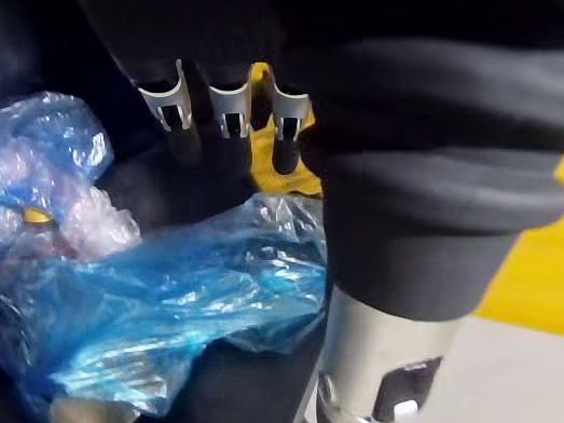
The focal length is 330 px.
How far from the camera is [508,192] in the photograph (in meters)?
0.065

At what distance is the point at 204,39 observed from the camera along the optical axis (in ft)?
0.265

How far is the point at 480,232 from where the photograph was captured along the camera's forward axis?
7.0 centimetres

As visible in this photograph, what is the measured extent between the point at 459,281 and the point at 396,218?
27 mm

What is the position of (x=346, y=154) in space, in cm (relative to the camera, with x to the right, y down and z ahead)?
(1.5, -1.3, 7.2)

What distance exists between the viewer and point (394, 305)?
0.289 feet

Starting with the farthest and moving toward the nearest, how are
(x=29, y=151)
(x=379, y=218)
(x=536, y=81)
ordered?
(x=29, y=151)
(x=379, y=218)
(x=536, y=81)

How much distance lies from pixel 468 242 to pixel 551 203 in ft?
0.061

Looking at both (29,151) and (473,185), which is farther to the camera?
(29,151)

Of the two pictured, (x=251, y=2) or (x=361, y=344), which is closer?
(x=251, y=2)

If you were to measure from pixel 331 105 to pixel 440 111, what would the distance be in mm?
23

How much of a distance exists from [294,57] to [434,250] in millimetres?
54

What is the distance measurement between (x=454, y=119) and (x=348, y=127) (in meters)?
0.021

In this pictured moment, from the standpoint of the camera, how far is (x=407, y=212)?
7.0 centimetres

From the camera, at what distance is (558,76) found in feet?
0.171

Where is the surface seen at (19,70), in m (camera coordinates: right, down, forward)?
(-0.193, -0.104, 0.252)

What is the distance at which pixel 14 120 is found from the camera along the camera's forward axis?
28.0 cm

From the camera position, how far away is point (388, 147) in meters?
0.068

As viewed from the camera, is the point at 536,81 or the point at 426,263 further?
the point at 426,263

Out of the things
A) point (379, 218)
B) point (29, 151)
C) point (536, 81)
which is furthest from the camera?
point (29, 151)

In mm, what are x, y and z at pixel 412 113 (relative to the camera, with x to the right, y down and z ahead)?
(25, -19, 61)

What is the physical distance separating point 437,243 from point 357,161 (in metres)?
0.027

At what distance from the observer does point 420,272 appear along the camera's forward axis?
0.080 meters
